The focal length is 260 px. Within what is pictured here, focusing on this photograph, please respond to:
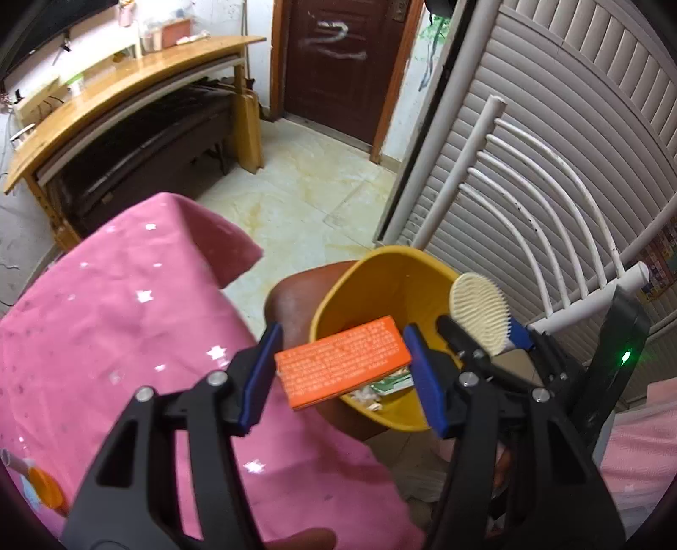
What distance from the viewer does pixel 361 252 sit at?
1.151 metres

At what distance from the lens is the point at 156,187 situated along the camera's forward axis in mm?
837

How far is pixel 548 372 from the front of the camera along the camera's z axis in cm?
14.8

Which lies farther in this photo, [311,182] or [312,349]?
[311,182]

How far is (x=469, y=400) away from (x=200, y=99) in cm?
130.9

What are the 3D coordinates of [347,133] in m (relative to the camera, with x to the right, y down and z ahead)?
(0.028, -0.867, 1.537)

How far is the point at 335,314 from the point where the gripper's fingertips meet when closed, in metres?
0.217

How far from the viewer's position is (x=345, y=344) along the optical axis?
9.7 centimetres

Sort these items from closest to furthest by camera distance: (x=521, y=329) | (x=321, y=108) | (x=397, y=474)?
(x=521, y=329), (x=397, y=474), (x=321, y=108)

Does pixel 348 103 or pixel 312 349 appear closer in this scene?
pixel 312 349

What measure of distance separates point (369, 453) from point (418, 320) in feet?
0.854

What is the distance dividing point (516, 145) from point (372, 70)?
1015mm

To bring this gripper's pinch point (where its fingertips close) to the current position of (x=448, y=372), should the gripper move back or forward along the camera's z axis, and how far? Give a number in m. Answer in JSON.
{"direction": "back", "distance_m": 0.053}

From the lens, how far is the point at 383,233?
3.389 ft

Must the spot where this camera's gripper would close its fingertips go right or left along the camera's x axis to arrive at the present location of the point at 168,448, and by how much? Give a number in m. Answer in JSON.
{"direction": "left", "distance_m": 0.052}

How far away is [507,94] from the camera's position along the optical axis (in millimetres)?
428

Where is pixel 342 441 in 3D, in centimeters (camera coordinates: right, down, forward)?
(-0.1, 19.6, 24.7)

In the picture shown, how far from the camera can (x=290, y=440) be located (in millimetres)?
131

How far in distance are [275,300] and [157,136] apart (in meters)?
0.813

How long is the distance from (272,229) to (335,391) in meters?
1.124

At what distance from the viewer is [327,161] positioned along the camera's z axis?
1.459 meters

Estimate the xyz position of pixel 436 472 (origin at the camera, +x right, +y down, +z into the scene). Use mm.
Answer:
(325, 709, 648)

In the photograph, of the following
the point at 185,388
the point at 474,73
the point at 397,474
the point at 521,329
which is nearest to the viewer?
the point at 185,388

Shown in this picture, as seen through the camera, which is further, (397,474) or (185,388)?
(397,474)

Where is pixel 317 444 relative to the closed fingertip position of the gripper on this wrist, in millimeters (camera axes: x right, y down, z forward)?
(-16, 80, 8)

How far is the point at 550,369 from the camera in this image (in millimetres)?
146

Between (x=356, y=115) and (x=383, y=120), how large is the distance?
211 mm
